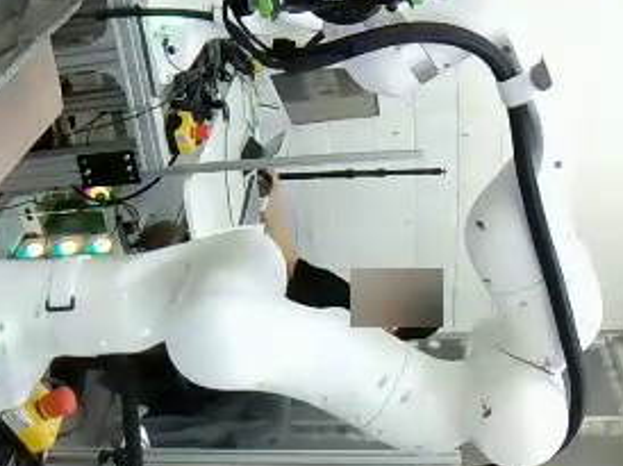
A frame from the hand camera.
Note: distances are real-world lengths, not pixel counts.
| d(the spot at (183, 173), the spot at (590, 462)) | 8.2 feet. |
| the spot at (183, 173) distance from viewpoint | 6.5 feet. |
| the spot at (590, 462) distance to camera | 11.5 feet. |
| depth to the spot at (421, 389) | 2.8 feet. |
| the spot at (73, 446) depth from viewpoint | 3.9 feet. |
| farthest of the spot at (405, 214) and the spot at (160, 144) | The spot at (405, 214). |
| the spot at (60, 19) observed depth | 2.5 feet. |
